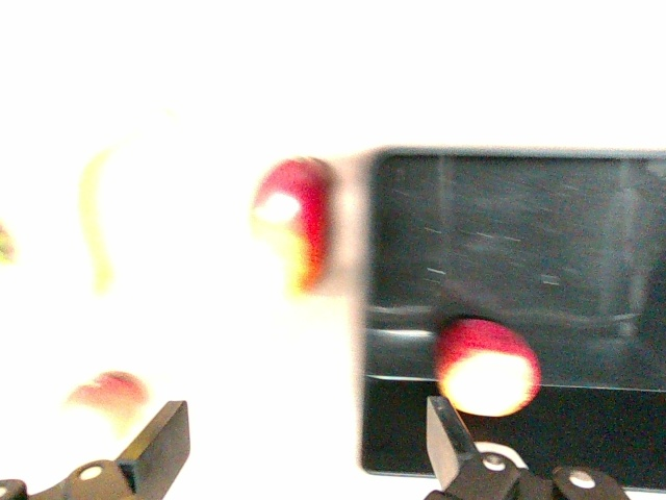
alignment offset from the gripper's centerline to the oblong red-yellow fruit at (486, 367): Right by 13 centimeters, down by 4 centimeters.
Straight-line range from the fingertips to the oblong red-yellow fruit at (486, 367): 20 centimeters.
